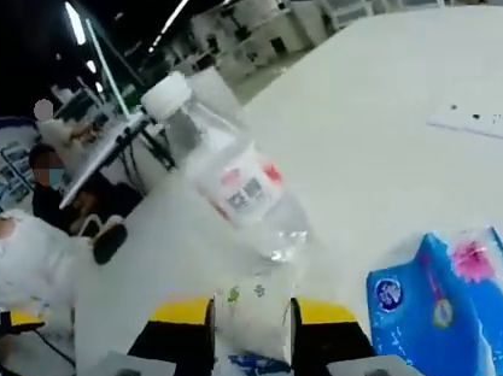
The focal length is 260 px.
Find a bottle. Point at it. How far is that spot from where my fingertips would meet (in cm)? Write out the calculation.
Where the fingertips would meet: pixel (268, 287), depth ≈ 12.8 cm
Bottle: pixel (215, 152), depth ≈ 15.6 cm
Forward = object depth − fingertip depth = 15.6 − 12.8 = 2.8 cm
Right of the fingertips ≈ -3.1 cm
Down from the fingertips ≈ -7.4 cm
Distance = √(forward² + right² + down²) = √(2.8² + (-3.1)² + (-7.4)²) = 8.5 cm
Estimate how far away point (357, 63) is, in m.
0.445
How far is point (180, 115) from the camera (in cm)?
15.1
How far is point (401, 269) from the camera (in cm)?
14.4
